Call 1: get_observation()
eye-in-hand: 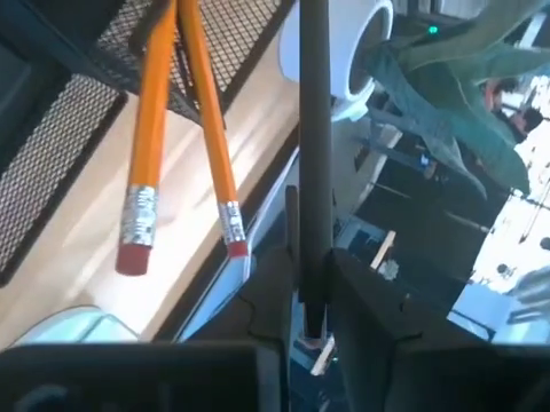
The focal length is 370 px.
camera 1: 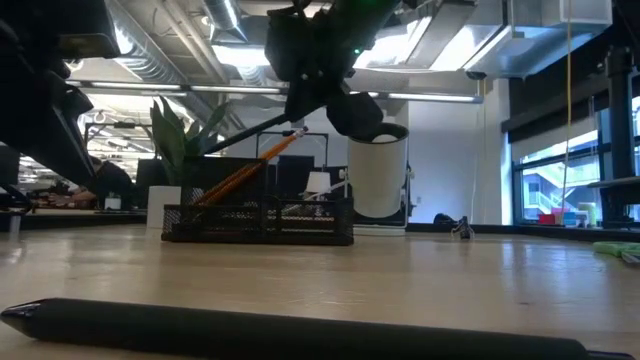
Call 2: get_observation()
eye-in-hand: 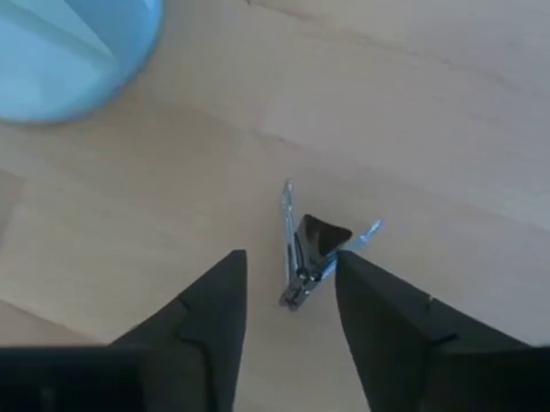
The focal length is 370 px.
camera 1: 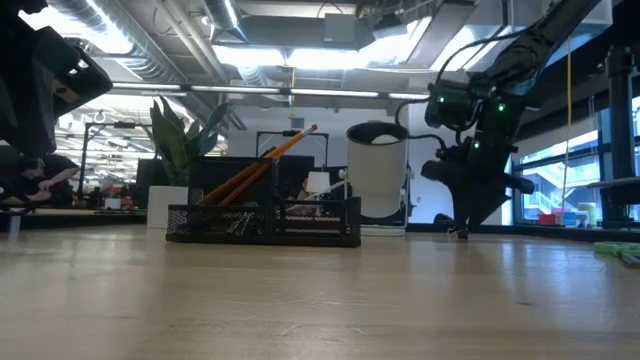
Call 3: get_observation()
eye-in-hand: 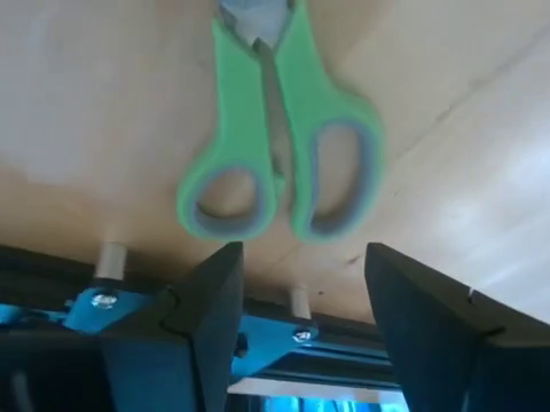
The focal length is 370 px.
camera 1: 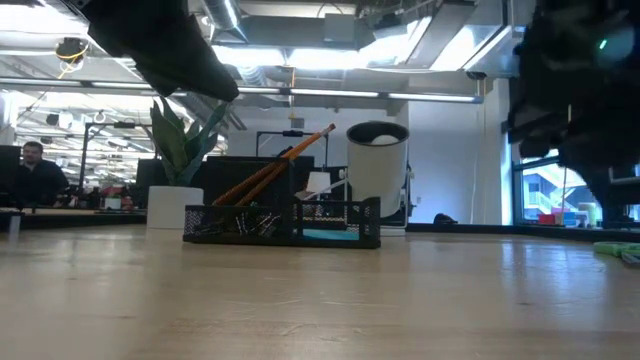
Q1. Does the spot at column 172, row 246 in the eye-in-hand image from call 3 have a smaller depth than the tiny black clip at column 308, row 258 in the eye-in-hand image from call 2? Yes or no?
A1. no

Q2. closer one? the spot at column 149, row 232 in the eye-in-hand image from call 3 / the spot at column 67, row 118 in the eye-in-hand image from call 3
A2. spot at column 67, row 118 in the eye-in-hand image from call 3

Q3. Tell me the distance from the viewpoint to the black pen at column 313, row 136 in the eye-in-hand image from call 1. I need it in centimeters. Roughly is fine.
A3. 10

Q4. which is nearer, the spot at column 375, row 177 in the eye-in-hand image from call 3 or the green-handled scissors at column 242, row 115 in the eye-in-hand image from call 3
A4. green-handled scissors at column 242, row 115 in the eye-in-hand image from call 3

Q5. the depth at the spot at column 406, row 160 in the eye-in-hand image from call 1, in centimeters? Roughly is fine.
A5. 358

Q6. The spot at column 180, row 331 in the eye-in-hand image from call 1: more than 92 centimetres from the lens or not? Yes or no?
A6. no

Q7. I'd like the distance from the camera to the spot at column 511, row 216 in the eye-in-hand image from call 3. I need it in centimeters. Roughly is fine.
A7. 18

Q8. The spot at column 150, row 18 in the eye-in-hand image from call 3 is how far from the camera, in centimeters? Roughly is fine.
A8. 10

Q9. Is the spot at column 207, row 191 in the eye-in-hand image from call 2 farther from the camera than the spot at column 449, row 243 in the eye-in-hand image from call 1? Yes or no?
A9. no

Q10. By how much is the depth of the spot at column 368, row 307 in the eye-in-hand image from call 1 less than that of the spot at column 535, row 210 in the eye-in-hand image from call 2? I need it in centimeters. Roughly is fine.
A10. 6

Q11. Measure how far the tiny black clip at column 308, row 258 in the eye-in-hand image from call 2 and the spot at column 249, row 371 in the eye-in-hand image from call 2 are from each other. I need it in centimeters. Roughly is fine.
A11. 5

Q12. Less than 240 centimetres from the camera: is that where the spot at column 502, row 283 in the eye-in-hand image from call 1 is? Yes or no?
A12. no

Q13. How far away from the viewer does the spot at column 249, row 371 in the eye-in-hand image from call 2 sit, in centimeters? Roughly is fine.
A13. 13

